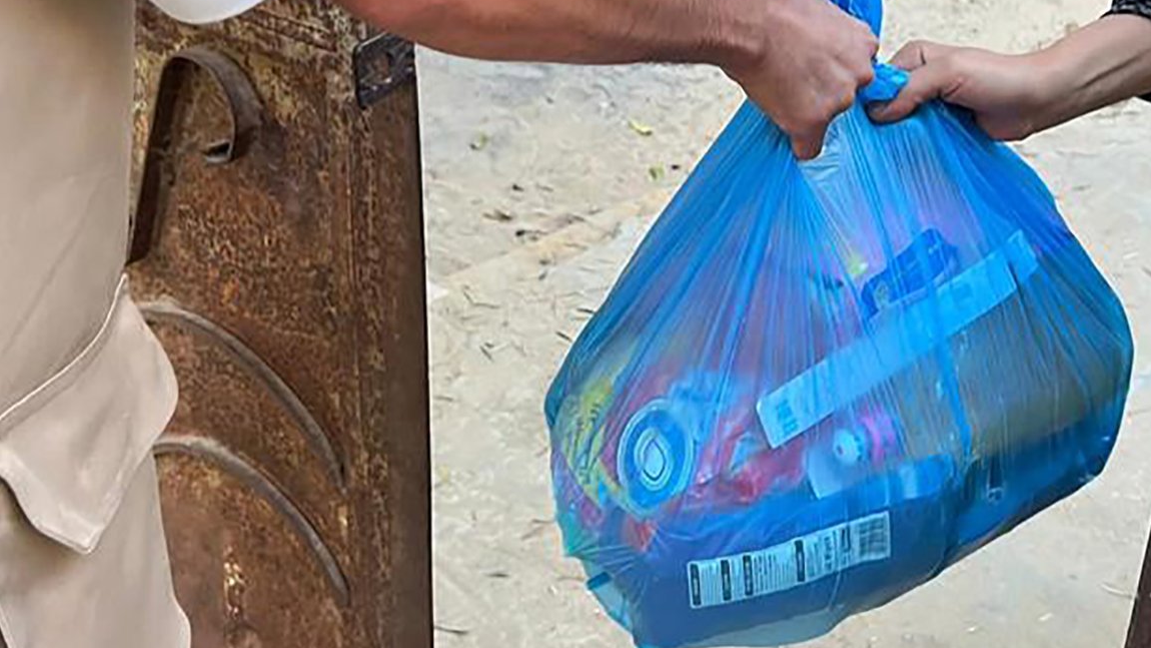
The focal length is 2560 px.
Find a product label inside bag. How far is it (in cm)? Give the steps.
Location: (894, 343)
Endpoints: (764, 428), (1032, 254)
Apparent size = sqrt((1032 - 764)**2 + (428 - 254)**2) = 320 px
Real size ~ 20.8 cm
Distance from the camera = focal length * real size / apparent size = 2560 * 20.8 / 320 = 166.4 cm
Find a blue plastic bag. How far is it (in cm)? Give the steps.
Location: (829, 365)
Endpoints: (633, 635), (996, 145)
Apparent size = sqrt((996 - 633)**2 + (635 - 145)**2) = 610 px
Real size ~ 40.4 cm
Distance from the camera = focal length * real size / apparent size = 2560 * 40.4 / 610 = 169.5 cm
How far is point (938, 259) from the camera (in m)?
1.705
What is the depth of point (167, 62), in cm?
189.6
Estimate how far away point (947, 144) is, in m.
1.766
